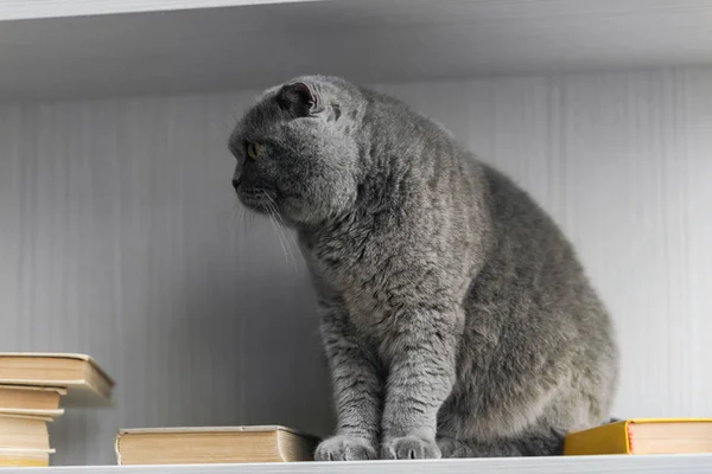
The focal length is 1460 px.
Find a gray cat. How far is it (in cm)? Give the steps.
Location: (425, 279)
Opposite edges: (272, 90), (560, 449)
Size in the image = sqrt((560 - 272)^2 + (449 - 90)^2) = 460 px
Real size: about 43.0 cm
Depth = focal length * real size / size in the image = 1460 * 43.0 / 460 = 136.5 cm
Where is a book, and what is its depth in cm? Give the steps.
Location: (211, 444)
Opposite edges: (114, 447), (316, 444)
Size in the image = sqrt((316 - 114)^2 + (447 - 444)^2) = 202 px
Real size: about 17.6 cm
Depth = focal length * real size / size in the image = 1460 * 17.6 / 202 = 127.2 cm
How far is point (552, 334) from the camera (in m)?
1.37
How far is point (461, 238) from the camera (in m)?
1.35
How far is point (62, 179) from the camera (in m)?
1.59
